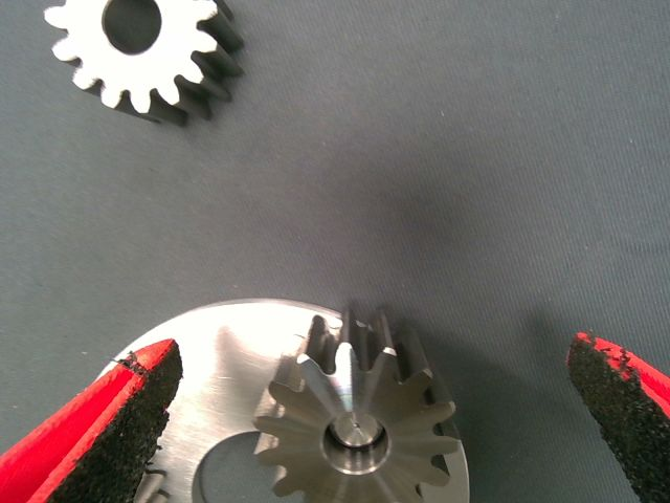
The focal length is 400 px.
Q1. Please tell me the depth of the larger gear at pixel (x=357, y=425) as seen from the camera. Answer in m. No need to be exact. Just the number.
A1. 0.10

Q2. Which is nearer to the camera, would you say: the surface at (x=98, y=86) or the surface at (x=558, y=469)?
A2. surface at (x=98, y=86)

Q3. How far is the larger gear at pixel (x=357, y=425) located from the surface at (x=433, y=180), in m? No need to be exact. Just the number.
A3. 0.07

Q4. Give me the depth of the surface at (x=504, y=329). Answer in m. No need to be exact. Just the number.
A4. 0.13

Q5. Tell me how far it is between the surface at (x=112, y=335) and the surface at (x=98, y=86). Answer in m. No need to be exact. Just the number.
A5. 0.08

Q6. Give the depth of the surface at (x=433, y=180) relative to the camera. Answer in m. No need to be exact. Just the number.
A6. 0.12

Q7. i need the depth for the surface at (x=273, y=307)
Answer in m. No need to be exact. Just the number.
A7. 0.13

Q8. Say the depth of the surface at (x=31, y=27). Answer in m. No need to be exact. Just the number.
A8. 0.12

